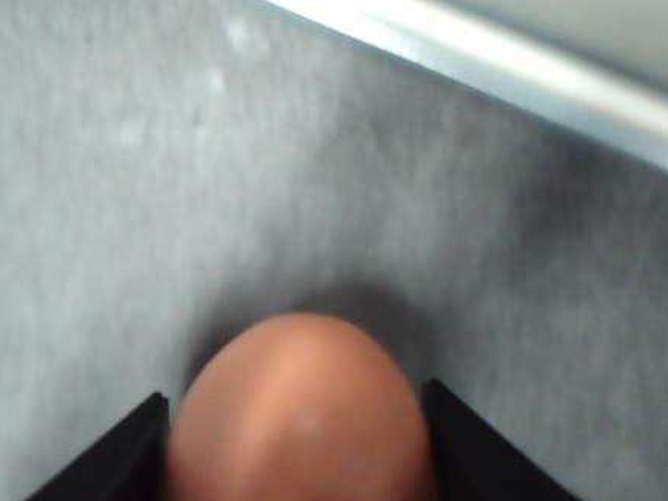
Please tell me the depth of the egg at x=295, y=467 as seen from the camera.
a: 9 cm b: 15 cm
a: 9 cm
Camera distance of pixel x=28, y=102?
a: 3 cm b: 13 cm c: 28 cm d: 6 cm
b: 13 cm
I need the actual distance from the egg at x=295, y=467 to pixel x=337, y=410, not the on-screen one. Round it.
1 cm
what depth is pixel x=289, y=498 at
a: 4 cm b: 9 cm
b: 9 cm
If I'm looking through this camera, how far away is pixel x=519, y=122?
a: 24 cm b: 14 cm
b: 14 cm
Which is more close to camera, pixel x=337, y=410 or pixel x=539, y=139?
a: pixel x=539, y=139 b: pixel x=337, y=410
b: pixel x=337, y=410
Let me know the depth of pixel x=151, y=59.
a: 14 cm b: 8 cm
a: 14 cm
How far is pixel x=226, y=158 from where the picture was taken?
a: 24 cm b: 13 cm c: 4 cm d: 7 cm
b: 13 cm
